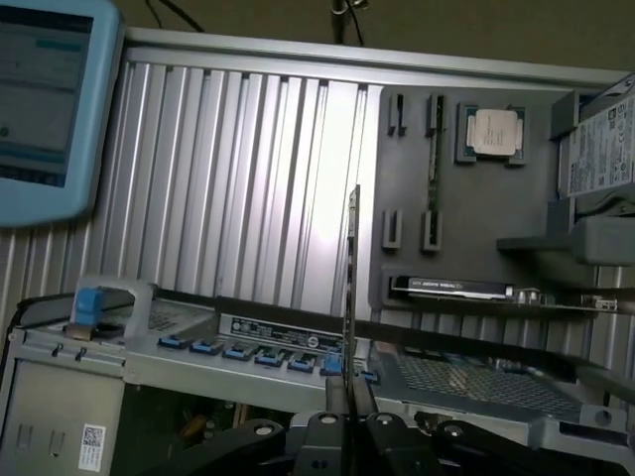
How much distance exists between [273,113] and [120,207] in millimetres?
182

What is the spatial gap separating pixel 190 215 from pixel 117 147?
0.346 feet

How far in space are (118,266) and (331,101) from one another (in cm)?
27.0

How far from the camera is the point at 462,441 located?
8.9 cm

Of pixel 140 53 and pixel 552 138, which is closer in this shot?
pixel 552 138

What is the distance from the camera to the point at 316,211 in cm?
38.2

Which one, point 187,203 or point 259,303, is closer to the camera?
point 259,303

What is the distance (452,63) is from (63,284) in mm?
447

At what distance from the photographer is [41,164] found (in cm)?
37.0

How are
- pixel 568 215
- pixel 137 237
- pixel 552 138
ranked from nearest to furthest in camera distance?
pixel 568 215
pixel 552 138
pixel 137 237

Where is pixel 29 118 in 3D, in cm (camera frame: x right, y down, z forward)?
(-27.8, -12.0, 37.3)

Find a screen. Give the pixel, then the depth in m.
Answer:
[45, 100], 0.372 m

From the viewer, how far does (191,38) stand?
39.7 cm

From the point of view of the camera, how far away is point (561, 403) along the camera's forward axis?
0.793ft

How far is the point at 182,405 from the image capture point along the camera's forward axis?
316 mm

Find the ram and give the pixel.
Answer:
[351, 278]

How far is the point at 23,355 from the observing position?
0.223 meters

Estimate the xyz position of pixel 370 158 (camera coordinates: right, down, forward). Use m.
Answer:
(0.052, -0.082, 0.377)

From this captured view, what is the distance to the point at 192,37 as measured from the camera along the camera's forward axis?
397mm
